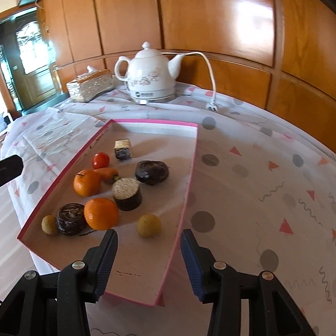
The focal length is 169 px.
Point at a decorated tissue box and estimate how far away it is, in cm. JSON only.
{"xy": [90, 85], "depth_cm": 54.7}
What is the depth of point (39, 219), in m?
0.20
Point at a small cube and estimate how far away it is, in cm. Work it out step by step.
Position in the image: (122, 149)
Edge pixels: (121, 139), (123, 160)
Size in the image = sqrt((123 - 121)^2 + (160 - 139)^2) = 21 px
True size ≈ 3.5 cm
Distance = focal length * true size / size in the image = 169 * 3.5 / 21 = 28.2 cm
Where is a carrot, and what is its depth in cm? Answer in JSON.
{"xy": [108, 173], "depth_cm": 23.8}
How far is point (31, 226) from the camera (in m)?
0.19
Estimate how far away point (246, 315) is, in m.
0.12
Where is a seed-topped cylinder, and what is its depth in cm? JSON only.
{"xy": [128, 193], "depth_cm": 20.1}
